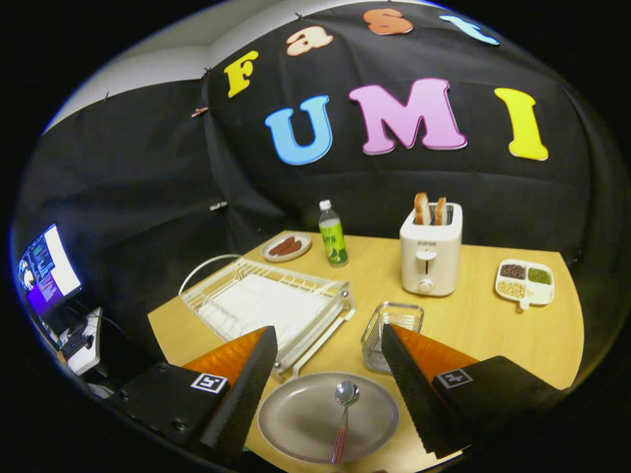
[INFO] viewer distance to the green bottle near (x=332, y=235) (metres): 0.576
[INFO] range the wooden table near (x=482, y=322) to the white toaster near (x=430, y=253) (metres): 0.191
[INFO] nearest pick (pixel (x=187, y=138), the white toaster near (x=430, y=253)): white toaster near (x=430, y=253)
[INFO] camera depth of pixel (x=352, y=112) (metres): 0.630
